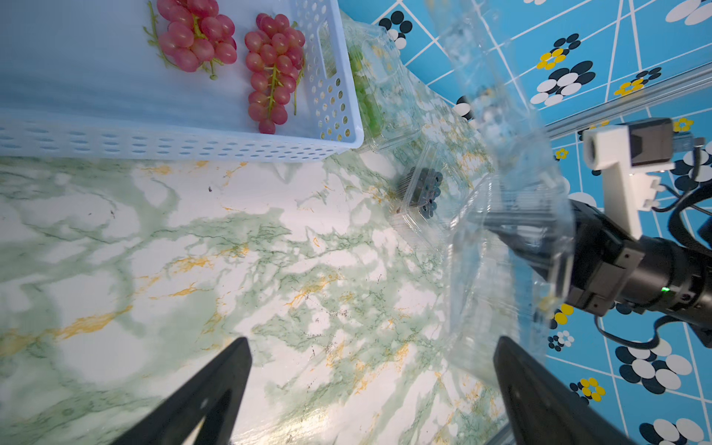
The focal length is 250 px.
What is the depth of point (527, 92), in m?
0.665
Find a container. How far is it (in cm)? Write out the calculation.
Location: (382, 79)
Opposite edges: (375, 25), (392, 148)
Size in the image = sqrt((392 - 375)^2 + (148 - 25)^2) = 124 px
Physical size ≈ 23.9 cm
Distance from the camera = focal length * physical size / size in the image = 250 * 23.9 / 124 = 48.2 cm
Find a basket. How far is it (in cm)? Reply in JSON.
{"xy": [92, 98], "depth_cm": 20.3}
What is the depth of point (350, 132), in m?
0.291
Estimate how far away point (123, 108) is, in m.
0.215
